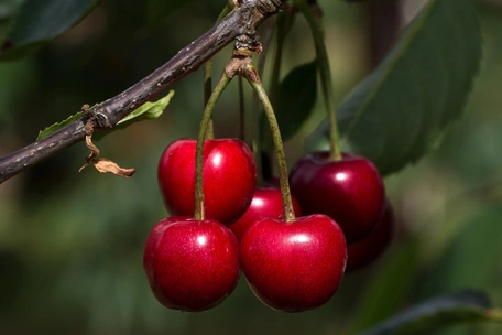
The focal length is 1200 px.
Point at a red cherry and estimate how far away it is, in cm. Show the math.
Position in the image: (294, 261)
Endpoints: (242, 267), (346, 256)
Span in the image = √((346 - 242)² + (267 - 256)²) = 105 px
True span ≈ 2.2 cm
Depth = focal length · true span / span in the image = 1200 · 2.2 / 105 = 25.1 cm
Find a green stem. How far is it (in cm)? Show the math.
Position in the image: (255, 106)
Endpoints: (258, 185), (271, 20)
Span in the image = √((271 - 258)² + (185 - 20)²) = 166 px
True span ≈ 4.1 cm
Depth = focal length · true span / span in the image = 1200 · 4.1 / 166 = 29.6 cm
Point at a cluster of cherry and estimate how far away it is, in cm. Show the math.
Position in the image: (263, 227)
Endpoints: (149, 238), (393, 216)
Span in the image = √((393 - 149)² + (238 - 216)²) = 245 px
True span ≈ 5.3 cm
Depth = focal length · true span / span in the image = 1200 · 5.3 / 245 = 26.0 cm
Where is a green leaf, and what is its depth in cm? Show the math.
Position in the image: (122, 123)
Endpoints: (36, 138), (168, 104)
Span in the image = √((168 - 36)² + (138 - 104)²) = 136 px
True span ≈ 3.1 cm
Depth = focal length · true span / span in the image = 1200 · 3.1 / 136 = 27.4 cm
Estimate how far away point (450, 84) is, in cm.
36.4
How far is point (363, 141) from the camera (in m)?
0.356
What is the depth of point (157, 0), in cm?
32.6
